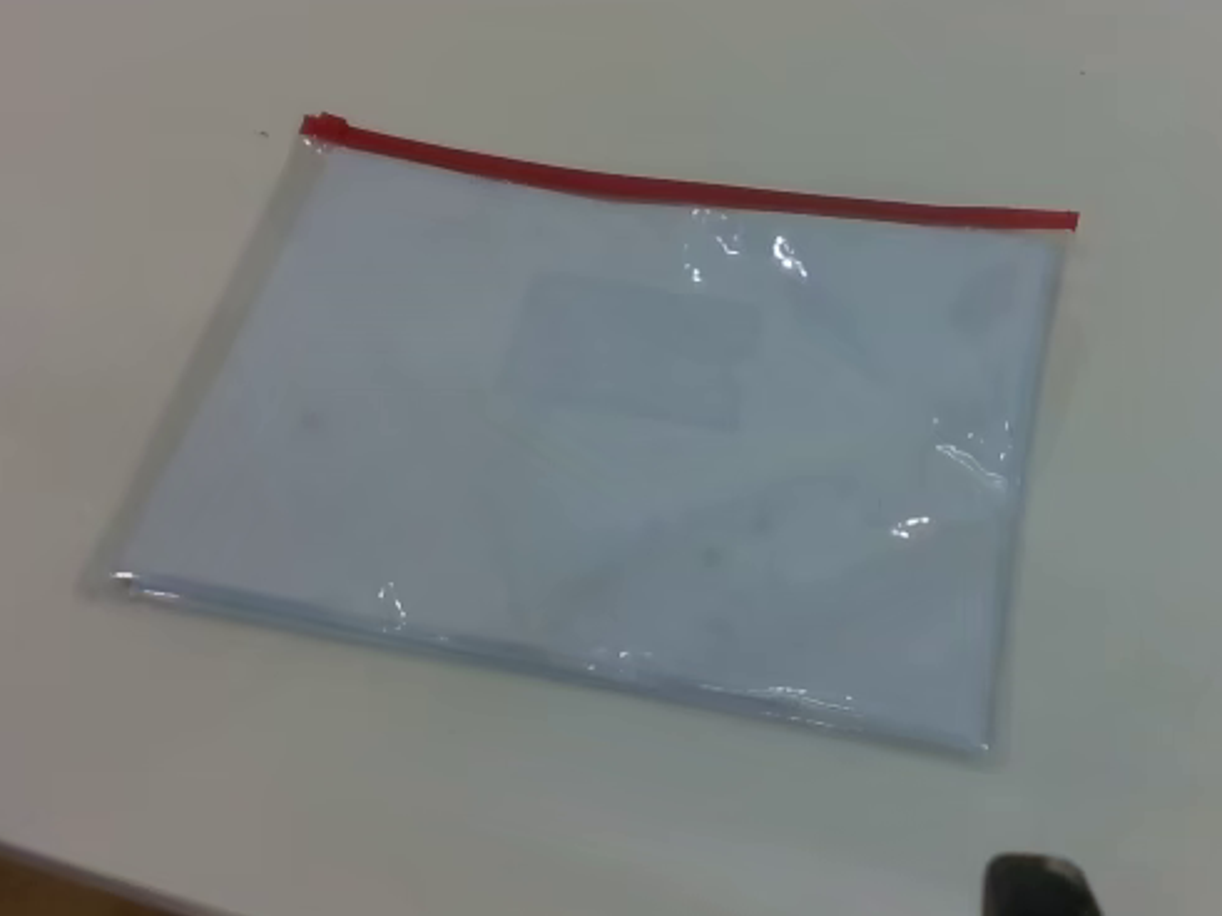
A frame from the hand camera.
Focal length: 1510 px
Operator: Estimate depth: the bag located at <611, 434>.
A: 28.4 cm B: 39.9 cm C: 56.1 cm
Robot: C: 56.1 cm
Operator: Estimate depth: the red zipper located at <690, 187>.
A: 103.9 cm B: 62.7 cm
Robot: B: 62.7 cm
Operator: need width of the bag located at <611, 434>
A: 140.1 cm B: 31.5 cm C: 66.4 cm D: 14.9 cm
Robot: B: 31.5 cm
